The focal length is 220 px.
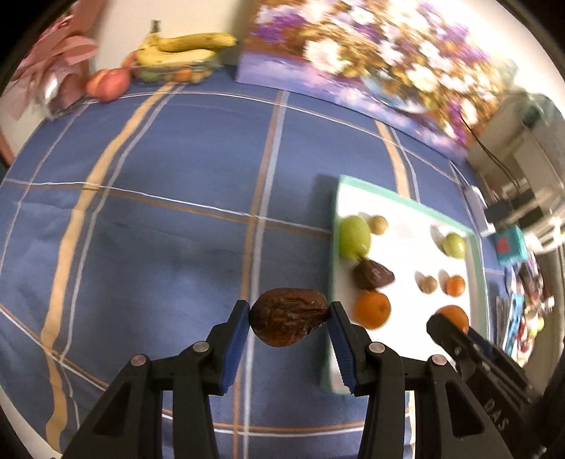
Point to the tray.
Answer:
[474, 254]

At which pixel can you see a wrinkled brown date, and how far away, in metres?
(288, 316), 0.105 metres

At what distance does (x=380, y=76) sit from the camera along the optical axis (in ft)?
0.94

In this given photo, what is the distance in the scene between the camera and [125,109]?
24.2 cm

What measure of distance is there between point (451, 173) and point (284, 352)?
0.53 metres

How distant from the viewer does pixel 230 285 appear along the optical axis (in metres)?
0.20

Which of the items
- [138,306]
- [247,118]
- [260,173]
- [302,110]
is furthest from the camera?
[302,110]

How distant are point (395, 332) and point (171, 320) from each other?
9.38 inches

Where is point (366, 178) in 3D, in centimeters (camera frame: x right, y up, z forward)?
(11.5, 9.9, 28.3)

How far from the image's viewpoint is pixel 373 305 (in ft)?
0.61

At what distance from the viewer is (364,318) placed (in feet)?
0.61

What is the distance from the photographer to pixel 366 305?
188mm

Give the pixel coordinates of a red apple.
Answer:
[107, 84]

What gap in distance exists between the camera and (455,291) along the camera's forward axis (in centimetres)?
23.2

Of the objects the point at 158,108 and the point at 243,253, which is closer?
the point at 243,253

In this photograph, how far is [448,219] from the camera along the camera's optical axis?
0.890ft

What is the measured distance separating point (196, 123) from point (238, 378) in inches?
12.71

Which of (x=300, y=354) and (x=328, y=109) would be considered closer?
(x=300, y=354)

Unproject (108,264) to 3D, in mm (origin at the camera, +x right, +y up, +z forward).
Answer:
(-184, -17, 169)

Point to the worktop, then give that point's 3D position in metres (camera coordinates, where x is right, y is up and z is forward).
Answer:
(159, 219), at (-0.134, 0.031, 0.200)

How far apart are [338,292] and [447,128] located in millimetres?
480
